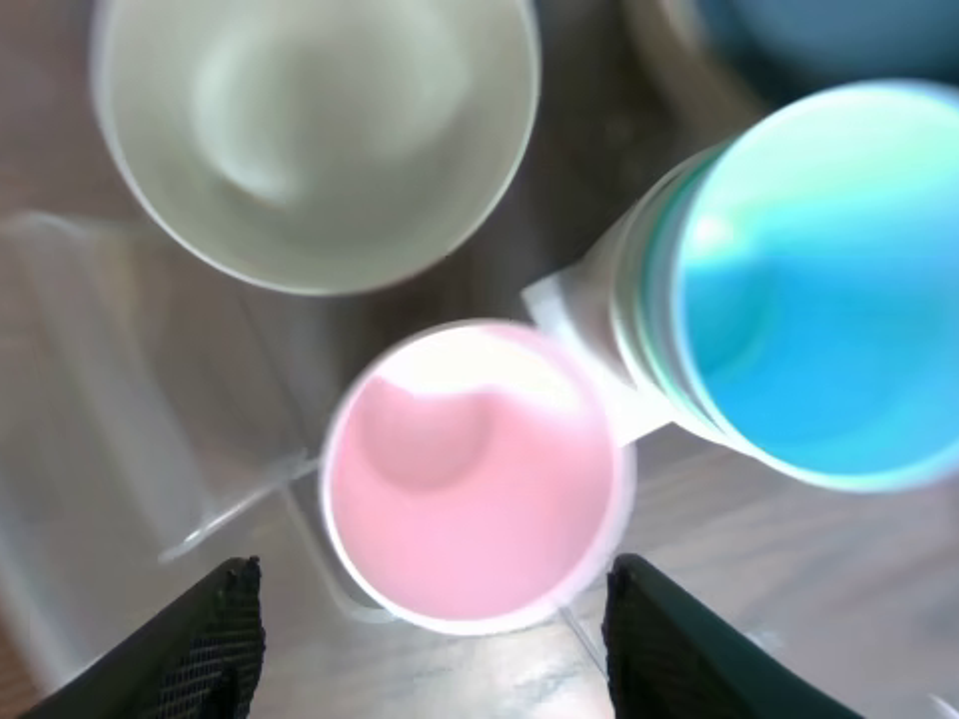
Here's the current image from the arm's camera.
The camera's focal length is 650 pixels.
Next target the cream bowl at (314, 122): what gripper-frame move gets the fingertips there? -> 3 cm left, 5 cm up, 16 cm forward
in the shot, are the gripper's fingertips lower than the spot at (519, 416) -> yes
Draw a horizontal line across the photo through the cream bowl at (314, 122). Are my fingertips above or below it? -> below
